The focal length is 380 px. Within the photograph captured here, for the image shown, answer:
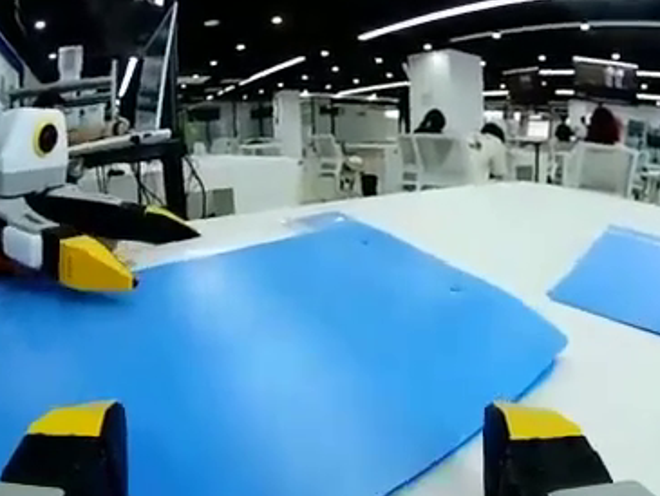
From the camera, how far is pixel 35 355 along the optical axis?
0.15 metres

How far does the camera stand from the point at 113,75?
3682 millimetres

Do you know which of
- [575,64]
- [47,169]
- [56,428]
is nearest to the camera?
[56,428]

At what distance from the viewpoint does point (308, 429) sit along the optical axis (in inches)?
5.51

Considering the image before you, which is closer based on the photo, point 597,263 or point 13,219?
point 13,219

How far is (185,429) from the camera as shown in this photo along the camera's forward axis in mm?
133

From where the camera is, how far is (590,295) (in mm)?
259

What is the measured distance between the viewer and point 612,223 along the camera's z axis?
1.659 feet

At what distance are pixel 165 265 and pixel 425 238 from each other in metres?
0.31

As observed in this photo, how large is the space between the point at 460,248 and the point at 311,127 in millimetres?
5481

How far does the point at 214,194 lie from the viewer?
1.97 meters

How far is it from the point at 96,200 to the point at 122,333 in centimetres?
14.8

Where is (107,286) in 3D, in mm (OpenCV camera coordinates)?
(-125, 23, 189)

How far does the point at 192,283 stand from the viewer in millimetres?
229

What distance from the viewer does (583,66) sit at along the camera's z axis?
2.34 m

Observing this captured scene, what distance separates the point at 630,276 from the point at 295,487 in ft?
1.12

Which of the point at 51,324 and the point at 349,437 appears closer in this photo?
the point at 349,437

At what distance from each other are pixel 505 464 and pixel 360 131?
19.314ft

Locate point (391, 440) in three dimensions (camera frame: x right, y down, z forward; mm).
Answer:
(25, 76, 136)

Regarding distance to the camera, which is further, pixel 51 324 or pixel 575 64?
pixel 575 64

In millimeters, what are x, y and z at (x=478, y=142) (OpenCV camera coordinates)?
(1105, -771, 2610)

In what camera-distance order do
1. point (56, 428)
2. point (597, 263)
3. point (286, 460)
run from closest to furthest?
point (56, 428)
point (286, 460)
point (597, 263)

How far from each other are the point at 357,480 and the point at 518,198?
2.435 ft
